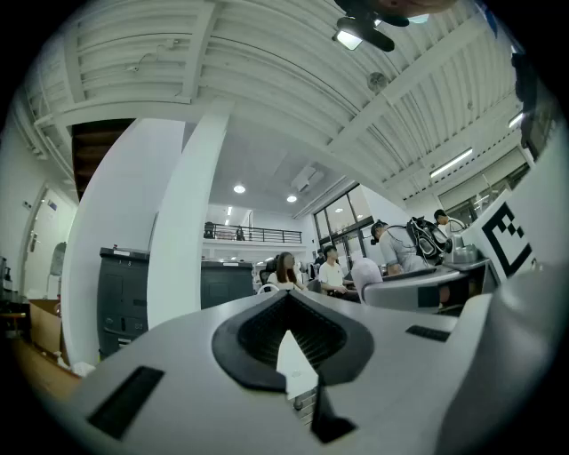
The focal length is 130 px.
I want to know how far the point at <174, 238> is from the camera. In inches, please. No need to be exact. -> around 19 in
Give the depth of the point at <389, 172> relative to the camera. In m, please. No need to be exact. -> around 2.23 m
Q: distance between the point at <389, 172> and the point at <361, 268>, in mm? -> around 3138 mm
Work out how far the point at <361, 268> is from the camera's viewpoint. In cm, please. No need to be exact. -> around 14 cm
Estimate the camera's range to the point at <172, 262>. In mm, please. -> around 437 mm
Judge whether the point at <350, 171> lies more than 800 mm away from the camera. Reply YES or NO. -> YES
